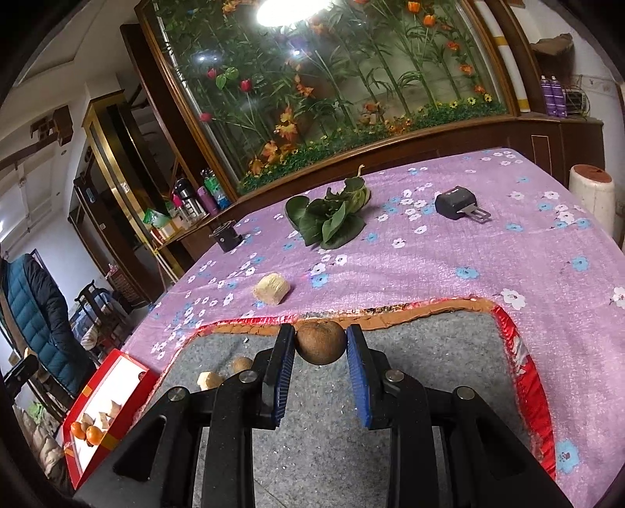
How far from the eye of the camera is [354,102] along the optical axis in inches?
41.36

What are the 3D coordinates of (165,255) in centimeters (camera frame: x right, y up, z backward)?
(-150.4, 12.7, -201.5)

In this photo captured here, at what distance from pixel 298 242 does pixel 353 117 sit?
1041mm

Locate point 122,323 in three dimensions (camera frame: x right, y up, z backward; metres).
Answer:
(-2.810, -0.784, -2.534)

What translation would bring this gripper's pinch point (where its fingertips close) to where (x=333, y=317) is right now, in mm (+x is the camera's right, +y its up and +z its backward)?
(13, -10, -96)

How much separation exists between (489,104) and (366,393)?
142.5cm

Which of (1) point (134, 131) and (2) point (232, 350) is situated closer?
(2) point (232, 350)

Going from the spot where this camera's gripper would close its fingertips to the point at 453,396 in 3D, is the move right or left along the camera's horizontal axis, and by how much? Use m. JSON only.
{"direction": "right", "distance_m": 0.043}

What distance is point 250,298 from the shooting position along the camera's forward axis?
34.8 cm

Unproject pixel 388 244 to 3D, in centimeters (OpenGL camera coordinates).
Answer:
(9.1, 3.2, -30.2)

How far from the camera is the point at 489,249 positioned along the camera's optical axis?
209 millimetres

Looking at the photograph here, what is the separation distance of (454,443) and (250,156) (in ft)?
5.346

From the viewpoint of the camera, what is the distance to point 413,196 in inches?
15.22

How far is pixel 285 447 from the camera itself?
14.1 cm

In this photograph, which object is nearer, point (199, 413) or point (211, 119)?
point (199, 413)

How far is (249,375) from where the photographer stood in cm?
7.7

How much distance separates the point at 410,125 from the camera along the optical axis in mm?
1016

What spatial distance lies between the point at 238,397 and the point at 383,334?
0.146 meters

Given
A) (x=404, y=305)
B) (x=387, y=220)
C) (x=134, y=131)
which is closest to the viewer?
(x=404, y=305)

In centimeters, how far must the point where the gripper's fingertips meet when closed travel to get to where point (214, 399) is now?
7.2

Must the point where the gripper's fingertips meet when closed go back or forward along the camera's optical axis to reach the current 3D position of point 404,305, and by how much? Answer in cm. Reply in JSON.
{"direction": "forward", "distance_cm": 6.7}

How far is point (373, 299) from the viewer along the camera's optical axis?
0.747 ft

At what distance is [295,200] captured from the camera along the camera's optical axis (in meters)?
0.391

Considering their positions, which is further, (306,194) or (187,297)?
(306,194)

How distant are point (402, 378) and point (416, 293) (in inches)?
5.94

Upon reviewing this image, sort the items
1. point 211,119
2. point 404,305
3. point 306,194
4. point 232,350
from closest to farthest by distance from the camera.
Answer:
point 404,305
point 232,350
point 306,194
point 211,119

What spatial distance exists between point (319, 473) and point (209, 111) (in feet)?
5.855
